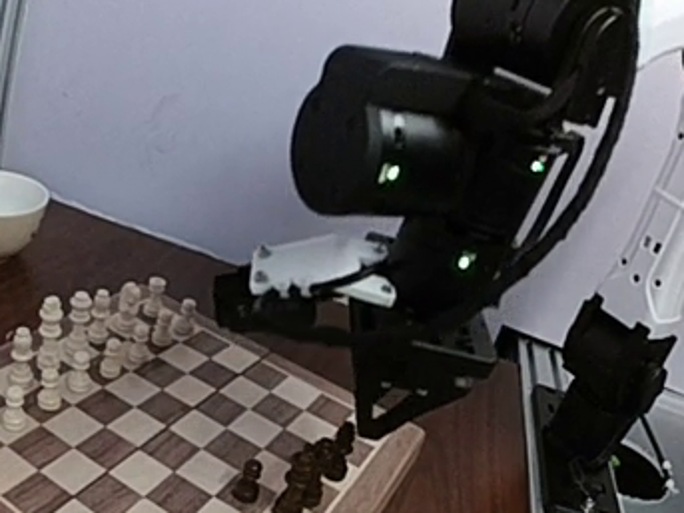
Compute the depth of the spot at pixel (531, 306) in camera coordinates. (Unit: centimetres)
77.0 centimetres
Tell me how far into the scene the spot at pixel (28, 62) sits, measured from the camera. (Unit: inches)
31.1 inches
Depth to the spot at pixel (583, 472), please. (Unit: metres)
0.531 metres
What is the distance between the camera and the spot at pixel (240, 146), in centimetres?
76.8 centimetres
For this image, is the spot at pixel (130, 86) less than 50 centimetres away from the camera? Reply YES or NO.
NO
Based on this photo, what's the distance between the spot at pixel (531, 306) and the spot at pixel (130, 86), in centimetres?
54.8 centimetres
